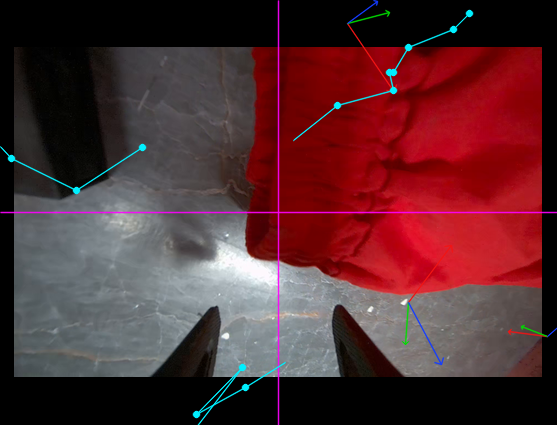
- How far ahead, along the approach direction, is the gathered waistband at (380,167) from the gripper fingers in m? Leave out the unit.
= 0.008
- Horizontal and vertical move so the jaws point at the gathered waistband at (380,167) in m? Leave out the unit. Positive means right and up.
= [+0.040, +0.070]
